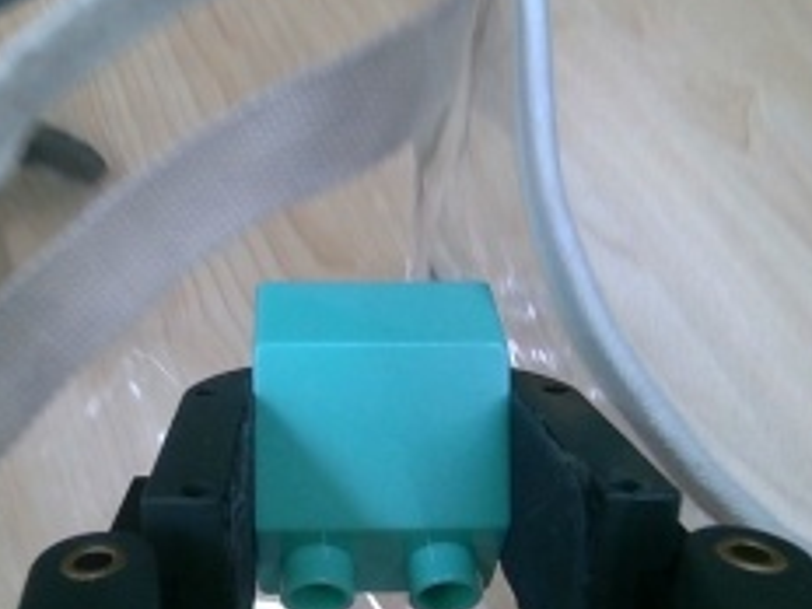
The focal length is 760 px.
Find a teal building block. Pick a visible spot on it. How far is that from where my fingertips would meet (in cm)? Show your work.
Where the fingertips would meet: pixel (370, 433), depth ≈ 11.2 cm
Teal building block: pixel (379, 379), depth ≈ 9.6 cm
Ahead = object depth - fingertip depth = 9.6 - 11.2 = -1.6 cm
Right of the fingertips ≈ 0.0 cm
Down from the fingertips ≈ -0.8 cm
Straight-line distance = sqrt(ahead^2 + right^2 + down^2) = sqrt((-1.6)^2 + 0.0^2 + (-0.8)^2) = 1.8 cm
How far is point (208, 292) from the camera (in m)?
0.319
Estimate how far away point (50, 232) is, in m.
0.344
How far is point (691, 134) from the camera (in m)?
0.301
